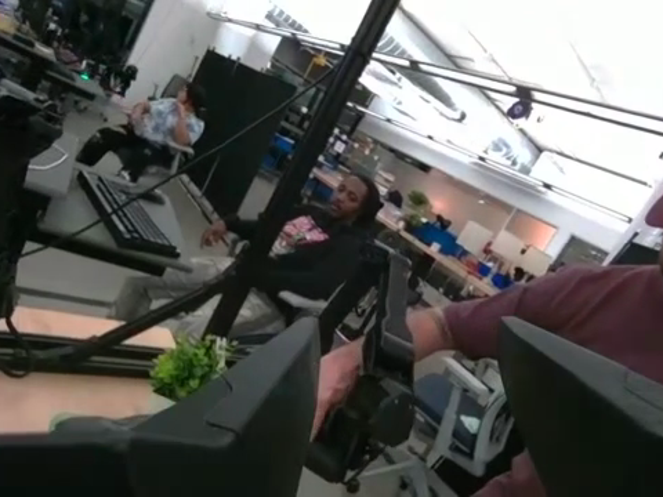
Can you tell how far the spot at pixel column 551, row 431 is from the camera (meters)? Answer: 0.08 m
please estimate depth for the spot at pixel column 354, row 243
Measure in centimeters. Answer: 201 cm
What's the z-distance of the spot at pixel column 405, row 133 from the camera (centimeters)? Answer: 554 cm
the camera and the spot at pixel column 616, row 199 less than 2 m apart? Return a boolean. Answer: False
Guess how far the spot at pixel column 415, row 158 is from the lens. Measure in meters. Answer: 5.55 m
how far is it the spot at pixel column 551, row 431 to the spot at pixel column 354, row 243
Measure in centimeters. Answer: 193 cm
